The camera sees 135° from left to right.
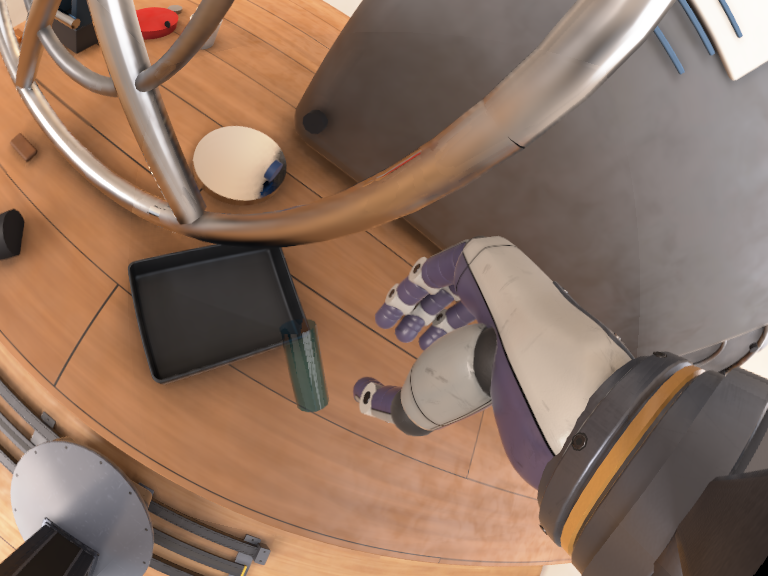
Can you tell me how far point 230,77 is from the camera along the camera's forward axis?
1.389 ft

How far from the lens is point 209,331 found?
303 mm

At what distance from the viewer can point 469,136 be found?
0.120 meters

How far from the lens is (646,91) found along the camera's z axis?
21.1 centimetres

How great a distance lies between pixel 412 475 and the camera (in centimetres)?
37.6

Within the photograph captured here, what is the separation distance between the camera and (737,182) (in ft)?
0.692

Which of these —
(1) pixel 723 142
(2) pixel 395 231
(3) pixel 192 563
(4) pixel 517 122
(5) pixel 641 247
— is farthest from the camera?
(3) pixel 192 563

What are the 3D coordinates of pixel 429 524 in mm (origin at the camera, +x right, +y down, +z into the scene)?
(62, 322, 360)

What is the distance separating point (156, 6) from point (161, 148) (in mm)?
593

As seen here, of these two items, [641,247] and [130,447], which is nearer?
[130,447]

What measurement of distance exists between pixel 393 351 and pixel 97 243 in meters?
0.390

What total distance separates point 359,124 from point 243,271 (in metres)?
0.230

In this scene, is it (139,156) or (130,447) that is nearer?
(130,447)

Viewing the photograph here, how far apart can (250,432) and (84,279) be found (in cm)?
24.2

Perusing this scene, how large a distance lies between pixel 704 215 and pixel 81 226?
0.751 meters

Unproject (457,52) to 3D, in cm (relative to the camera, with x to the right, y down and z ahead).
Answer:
(7.5, -24.1, 26.7)

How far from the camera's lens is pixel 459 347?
0.098 m

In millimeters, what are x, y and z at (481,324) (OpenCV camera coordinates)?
(32, 12, 104)

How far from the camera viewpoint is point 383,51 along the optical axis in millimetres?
290

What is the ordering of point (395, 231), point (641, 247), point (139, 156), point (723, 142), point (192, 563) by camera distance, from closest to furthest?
point (723, 142) → point (139, 156) → point (641, 247) → point (395, 231) → point (192, 563)

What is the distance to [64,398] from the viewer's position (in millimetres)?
192

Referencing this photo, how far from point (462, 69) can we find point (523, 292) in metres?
0.298

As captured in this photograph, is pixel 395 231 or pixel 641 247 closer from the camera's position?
pixel 641 247
